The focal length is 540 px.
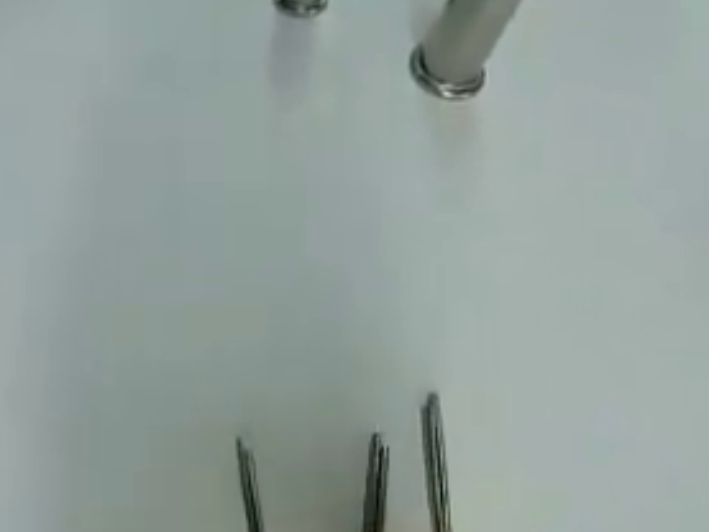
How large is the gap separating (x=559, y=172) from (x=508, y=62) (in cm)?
4.6

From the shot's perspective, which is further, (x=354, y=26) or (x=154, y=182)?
(x=354, y=26)

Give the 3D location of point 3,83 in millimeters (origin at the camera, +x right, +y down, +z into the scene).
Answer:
(-114, -63, 144)

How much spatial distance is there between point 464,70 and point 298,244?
0.08 metres

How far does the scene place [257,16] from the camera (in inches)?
6.62

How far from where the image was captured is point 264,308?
0.13 m

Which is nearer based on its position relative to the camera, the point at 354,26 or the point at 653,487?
the point at 653,487

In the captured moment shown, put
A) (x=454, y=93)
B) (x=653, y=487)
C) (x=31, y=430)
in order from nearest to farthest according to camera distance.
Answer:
1. (x=31, y=430)
2. (x=653, y=487)
3. (x=454, y=93)

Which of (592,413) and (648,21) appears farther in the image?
(648,21)

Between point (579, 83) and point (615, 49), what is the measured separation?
37mm

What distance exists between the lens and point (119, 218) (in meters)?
0.14

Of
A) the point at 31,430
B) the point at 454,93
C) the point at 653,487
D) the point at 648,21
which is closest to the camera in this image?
the point at 31,430

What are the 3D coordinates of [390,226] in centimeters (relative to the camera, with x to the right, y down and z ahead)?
(1.0, -1.1, 14.7)

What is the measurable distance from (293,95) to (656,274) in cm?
12.9

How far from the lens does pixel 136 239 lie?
13.3cm

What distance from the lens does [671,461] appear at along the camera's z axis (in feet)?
0.45

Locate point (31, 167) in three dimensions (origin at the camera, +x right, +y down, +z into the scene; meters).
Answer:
(-0.093, -0.031, 0.135)

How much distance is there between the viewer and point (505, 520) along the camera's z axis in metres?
0.12

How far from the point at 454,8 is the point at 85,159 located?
4.47 inches

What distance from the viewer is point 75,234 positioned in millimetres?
131

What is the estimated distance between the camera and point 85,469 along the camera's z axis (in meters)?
0.11

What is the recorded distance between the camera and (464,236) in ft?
0.49

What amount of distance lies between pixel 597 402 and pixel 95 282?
0.14m
